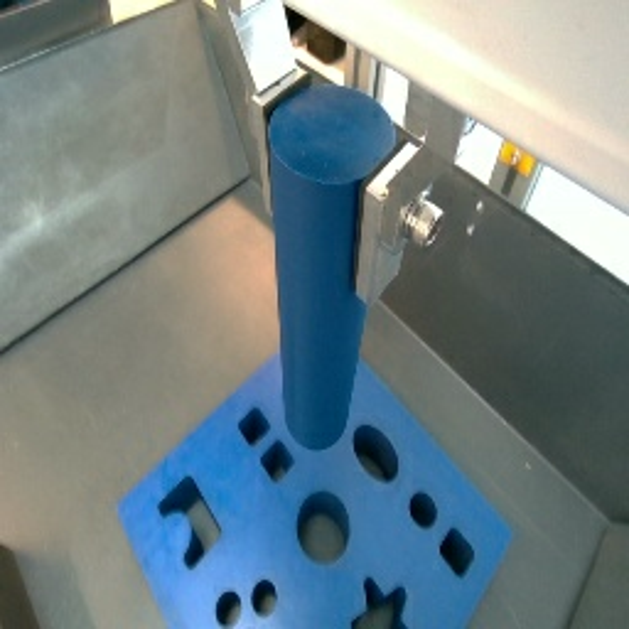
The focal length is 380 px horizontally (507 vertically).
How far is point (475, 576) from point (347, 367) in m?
0.207

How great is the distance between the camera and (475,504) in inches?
12.33

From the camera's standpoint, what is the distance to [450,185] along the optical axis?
13.82 inches

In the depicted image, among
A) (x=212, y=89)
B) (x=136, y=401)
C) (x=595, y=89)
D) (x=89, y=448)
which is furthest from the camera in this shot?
(x=212, y=89)

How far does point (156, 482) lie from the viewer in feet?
1.030

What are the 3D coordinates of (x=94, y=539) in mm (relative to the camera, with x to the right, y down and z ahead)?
(-190, 151, 339)

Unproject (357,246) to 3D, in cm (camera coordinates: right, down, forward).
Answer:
(1.6, -1.6, 12.4)

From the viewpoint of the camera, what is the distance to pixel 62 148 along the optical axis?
44.6 centimetres

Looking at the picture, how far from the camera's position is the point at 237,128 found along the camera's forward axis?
1.860ft

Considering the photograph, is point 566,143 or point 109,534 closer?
point 566,143

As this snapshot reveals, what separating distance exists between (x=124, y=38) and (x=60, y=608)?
462mm

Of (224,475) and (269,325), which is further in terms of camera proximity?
(269,325)

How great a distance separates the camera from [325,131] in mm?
119

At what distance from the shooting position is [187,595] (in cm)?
27.6

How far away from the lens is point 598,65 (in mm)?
62

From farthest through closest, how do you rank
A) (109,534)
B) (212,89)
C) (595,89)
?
(212,89)
(109,534)
(595,89)

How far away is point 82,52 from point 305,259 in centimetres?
46.3

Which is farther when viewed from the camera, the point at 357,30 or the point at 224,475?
the point at 224,475

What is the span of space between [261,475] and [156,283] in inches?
10.17

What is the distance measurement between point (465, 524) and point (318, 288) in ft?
0.818

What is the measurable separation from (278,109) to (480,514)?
0.965 feet

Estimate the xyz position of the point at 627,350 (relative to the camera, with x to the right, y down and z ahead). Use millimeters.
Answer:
(250, 21, 297)

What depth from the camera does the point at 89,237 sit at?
1.541 feet
